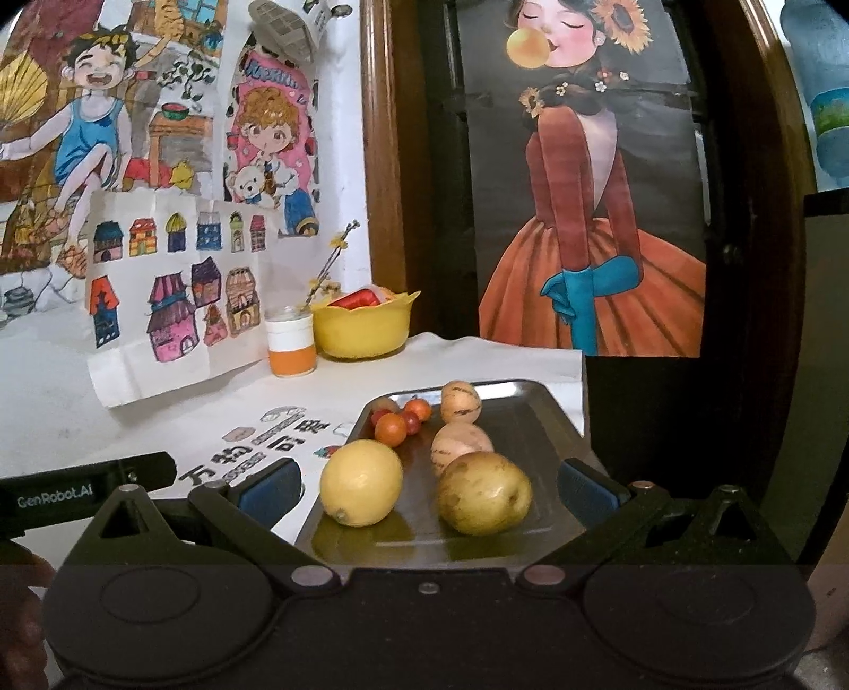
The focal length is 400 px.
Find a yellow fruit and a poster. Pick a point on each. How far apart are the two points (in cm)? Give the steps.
Yellow fruit: at (364, 475), depth ≈ 23.6 cm
Poster: at (588, 180), depth ≈ 82.0 cm
Offset across the image ≈ 66.1 cm
Depth offset = 82.0 − 23.6 = 58.4 cm
Total distance = √(offset across the image² + depth offset²) = √(66.1² + 58.4²) = 88.2 cm
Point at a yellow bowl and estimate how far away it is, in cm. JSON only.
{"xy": [364, 331], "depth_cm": 64.0}
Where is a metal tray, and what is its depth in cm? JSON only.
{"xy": [526, 425], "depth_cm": 37.2}
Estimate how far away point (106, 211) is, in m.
0.320
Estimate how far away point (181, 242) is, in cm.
42.9
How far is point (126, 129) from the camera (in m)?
0.316
